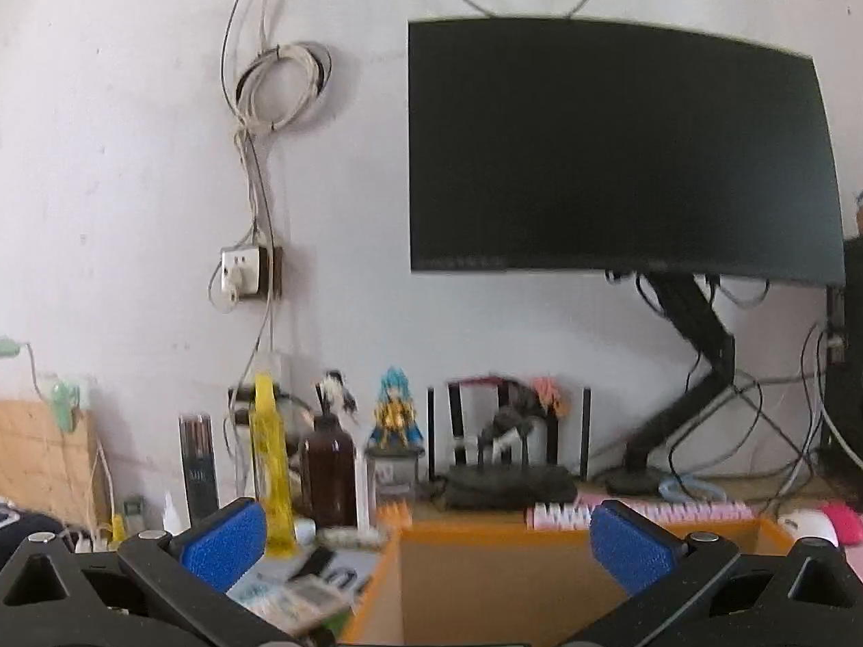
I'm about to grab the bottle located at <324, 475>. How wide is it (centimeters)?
I'd put it at 6.6 centimeters.
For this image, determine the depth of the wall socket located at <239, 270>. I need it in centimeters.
It's 83.3 centimeters away.
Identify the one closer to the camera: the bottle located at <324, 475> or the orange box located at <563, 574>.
That would be the orange box.
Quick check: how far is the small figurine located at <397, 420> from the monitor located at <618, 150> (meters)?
Straight line: 0.423 meters.
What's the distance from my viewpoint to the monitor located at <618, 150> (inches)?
21.0 inches, roughly.
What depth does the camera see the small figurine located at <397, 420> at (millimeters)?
Its depth is about 620 millimeters.
